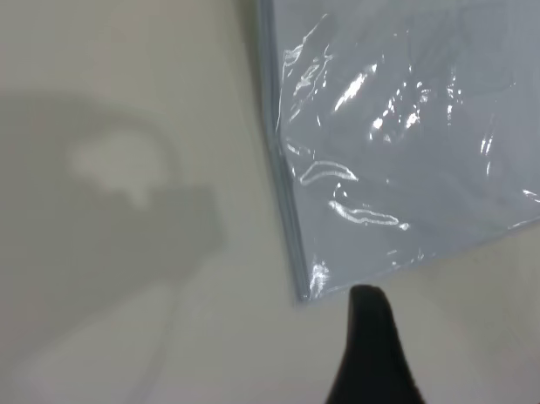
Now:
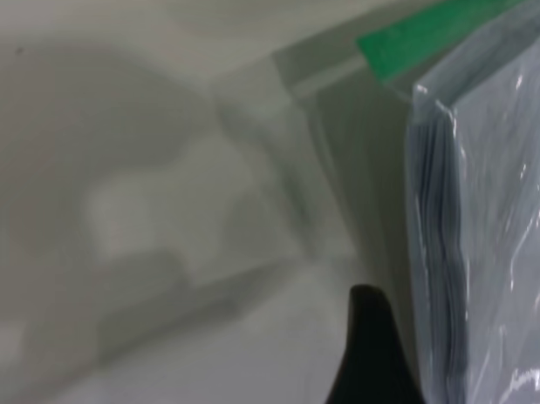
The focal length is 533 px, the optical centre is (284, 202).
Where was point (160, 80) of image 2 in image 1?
out of view
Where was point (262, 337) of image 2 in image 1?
[194, 85]
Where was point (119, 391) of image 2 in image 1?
[122, 78]
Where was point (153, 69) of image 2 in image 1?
out of view
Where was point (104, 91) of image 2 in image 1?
out of view
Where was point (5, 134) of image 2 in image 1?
out of view
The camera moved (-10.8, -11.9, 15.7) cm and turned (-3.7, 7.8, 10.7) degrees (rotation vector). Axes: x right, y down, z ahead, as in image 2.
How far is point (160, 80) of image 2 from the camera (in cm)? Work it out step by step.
Match in image 1: out of view, so can't triangulate
Depth by eye: about 14.0 cm
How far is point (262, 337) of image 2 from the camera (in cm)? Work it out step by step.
Match in image 1: (194, 85)
Lens distortion: small
With the camera's turn undone = (194, 85) rotated by (3.7, -7.8, -10.7) degrees = (91, 70)
Shift in y = 70 - 337 = -267 px
Pixels from centre = 70 - 202 = -132 px
Depth = (focal length * move down - pixels from centre * move ahead) / shift = (533 * (-11.9) - (-132) * 15.7) / (-267) = (-6342.7 - (-2072.4)) / (-267) = -4270.3 / (-267) = 16.0 cm
